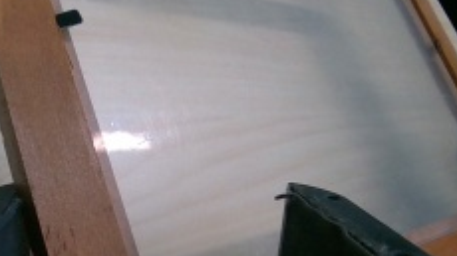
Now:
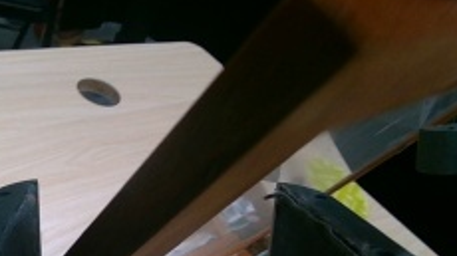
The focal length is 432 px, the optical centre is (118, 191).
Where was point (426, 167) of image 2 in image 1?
moved
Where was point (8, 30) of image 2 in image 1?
out of view
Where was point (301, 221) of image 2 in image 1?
on the gripper
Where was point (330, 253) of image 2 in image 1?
on the gripper
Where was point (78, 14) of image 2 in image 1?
out of view
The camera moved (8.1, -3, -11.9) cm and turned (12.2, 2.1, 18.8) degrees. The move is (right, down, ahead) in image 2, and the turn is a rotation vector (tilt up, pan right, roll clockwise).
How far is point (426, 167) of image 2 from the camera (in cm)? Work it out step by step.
Match in image 1: it moved, so can't triangulate
Depth: about 21.3 cm
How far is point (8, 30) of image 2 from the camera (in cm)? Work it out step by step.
Match in image 1: out of view, so can't triangulate
Depth: about 163.7 cm
